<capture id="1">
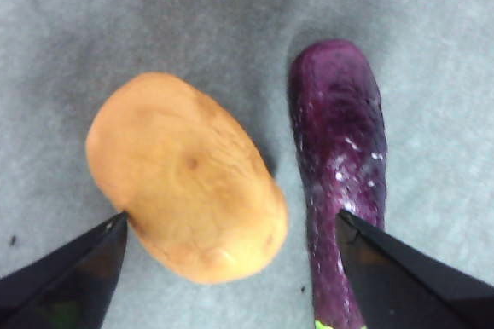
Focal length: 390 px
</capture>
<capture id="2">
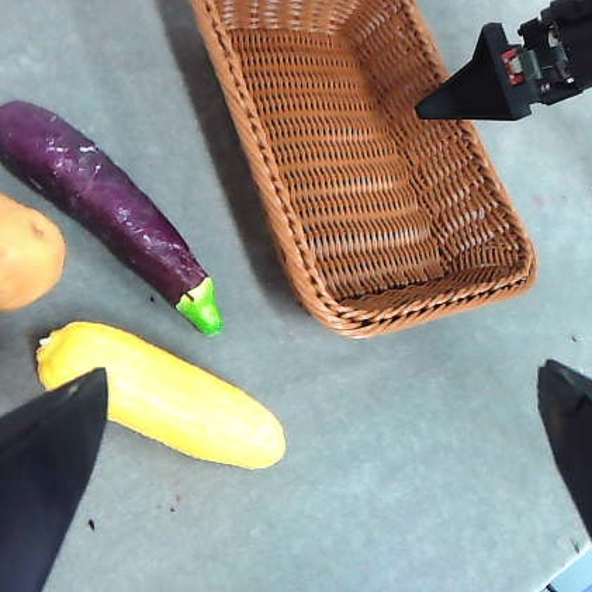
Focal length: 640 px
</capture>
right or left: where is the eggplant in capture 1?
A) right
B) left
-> A
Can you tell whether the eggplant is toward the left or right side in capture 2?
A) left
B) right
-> A
